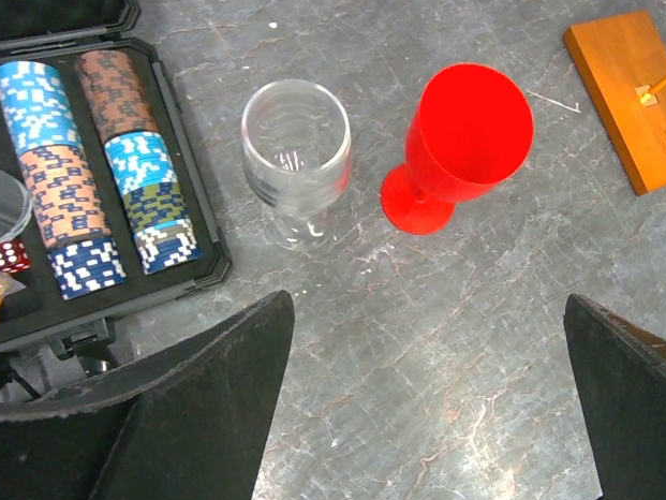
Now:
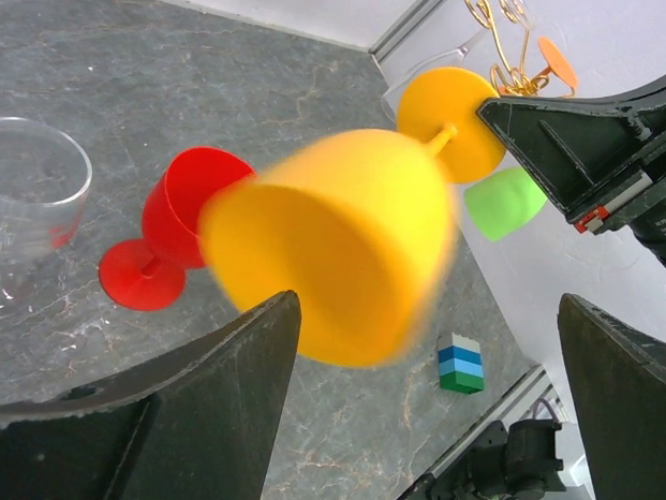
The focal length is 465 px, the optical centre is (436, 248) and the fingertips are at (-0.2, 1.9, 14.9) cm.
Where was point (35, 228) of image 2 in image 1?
[319, 187]
